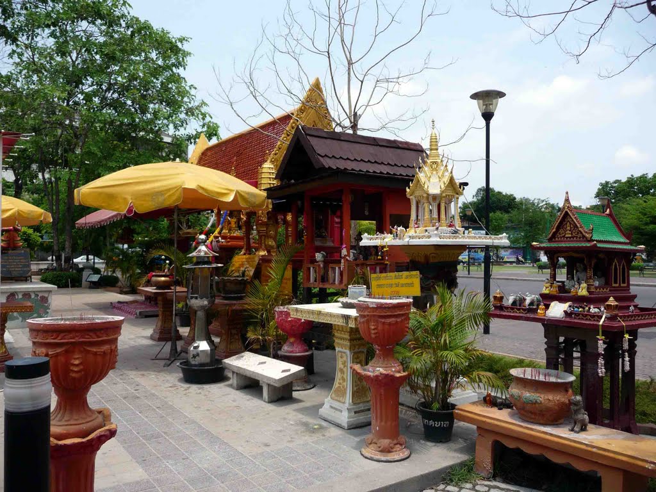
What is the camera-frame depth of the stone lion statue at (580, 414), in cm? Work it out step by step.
Edge pixels: (578, 394), (577, 433)
Actual size across the line of sight ≈ 31.3 cm
Apparent size = √((578 − 577)² + (433 − 394)²) = 39 px
Focal length ≈ 510 px
Distance from the camera = focal length × actual size / apparent size = 510 × 31.3 / 39 = 409.3 cm
